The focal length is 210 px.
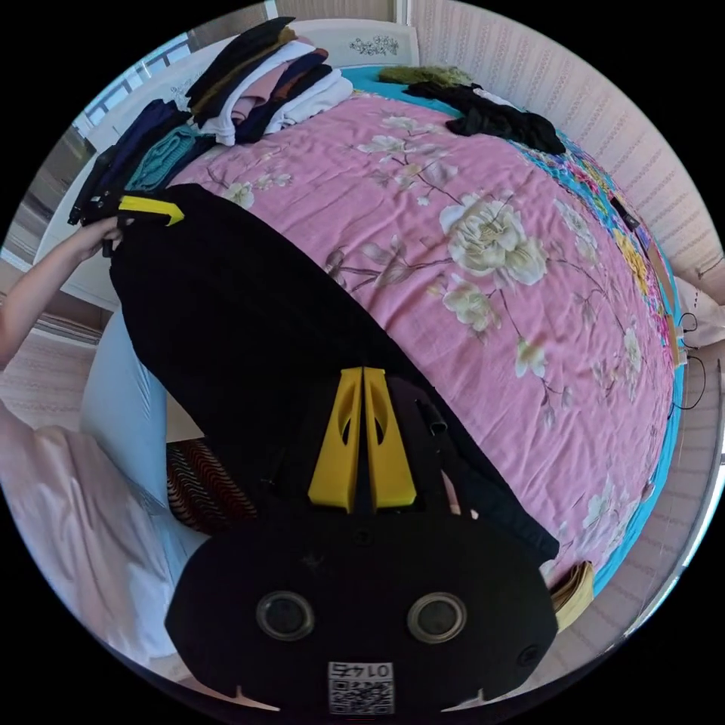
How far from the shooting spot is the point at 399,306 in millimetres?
211

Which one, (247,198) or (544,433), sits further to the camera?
(247,198)

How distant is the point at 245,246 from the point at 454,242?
0.260m

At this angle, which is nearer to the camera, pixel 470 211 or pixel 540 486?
pixel 540 486

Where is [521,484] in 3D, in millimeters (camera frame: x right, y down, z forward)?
(179, 129, 180)

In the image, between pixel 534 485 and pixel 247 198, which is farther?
pixel 247 198

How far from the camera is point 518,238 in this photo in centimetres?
22.1

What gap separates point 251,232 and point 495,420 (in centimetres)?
35.4

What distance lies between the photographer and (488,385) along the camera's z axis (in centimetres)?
19.3

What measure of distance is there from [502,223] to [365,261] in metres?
0.221

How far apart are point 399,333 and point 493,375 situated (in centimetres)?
10.7

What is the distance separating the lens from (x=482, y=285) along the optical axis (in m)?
0.213

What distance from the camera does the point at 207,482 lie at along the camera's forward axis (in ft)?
1.168

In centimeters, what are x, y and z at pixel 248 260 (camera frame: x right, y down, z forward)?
(-13.4, -12.8, 20.5)

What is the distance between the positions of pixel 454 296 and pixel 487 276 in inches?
2.32

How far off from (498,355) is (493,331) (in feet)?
0.088

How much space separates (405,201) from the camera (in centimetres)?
23.8

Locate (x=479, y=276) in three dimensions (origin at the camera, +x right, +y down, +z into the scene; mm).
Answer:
(137, -111, 215)

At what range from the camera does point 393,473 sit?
0.066 meters

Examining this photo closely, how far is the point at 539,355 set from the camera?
0.645ft

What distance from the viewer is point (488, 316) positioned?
0.672 feet
